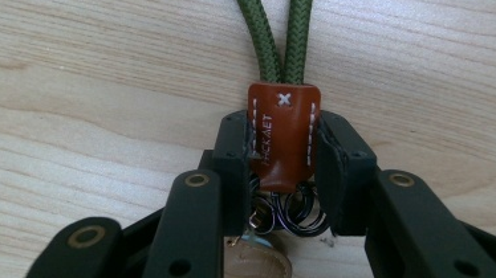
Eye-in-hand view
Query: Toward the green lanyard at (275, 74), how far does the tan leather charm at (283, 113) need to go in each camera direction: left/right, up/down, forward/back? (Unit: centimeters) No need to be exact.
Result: 0 centimetres to the left / 1 centimetre up / 0 centimetres forward
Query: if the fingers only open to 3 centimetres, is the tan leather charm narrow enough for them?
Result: Yes
